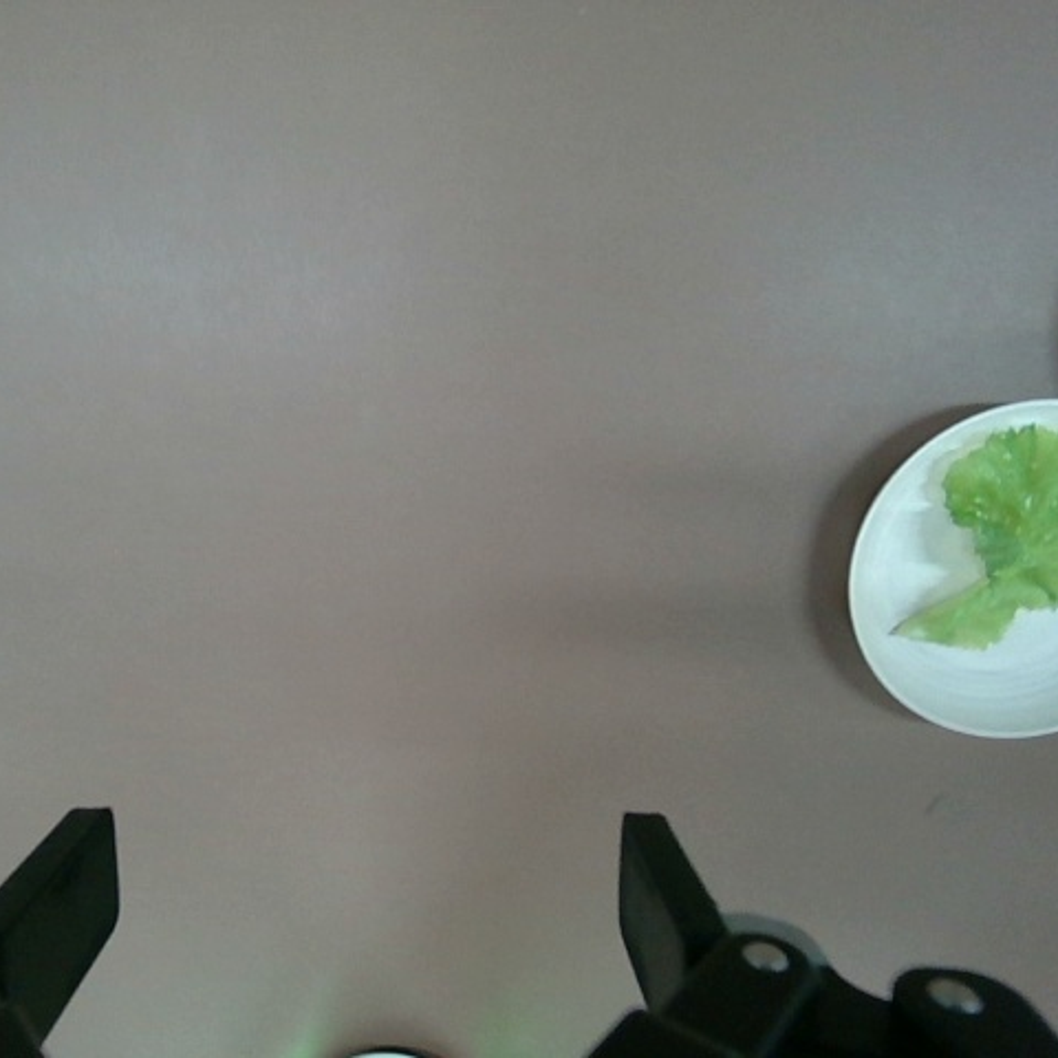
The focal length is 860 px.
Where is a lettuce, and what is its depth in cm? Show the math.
Location: (1028, 532)
Endpoints: (996, 642), (1056, 428)
Span in the image = √((1056 - 996)² + (642 - 428)²) = 222 px
Actual span ≈ 14.5 cm
Distance from the camera = focal length · actual span / span in the image = 860 · 14.5 / 222 = 56.2 cm
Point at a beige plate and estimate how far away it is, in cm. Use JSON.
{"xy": [944, 660], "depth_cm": 58.2}
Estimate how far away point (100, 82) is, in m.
0.549
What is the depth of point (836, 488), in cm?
57.3
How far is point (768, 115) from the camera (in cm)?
53.0
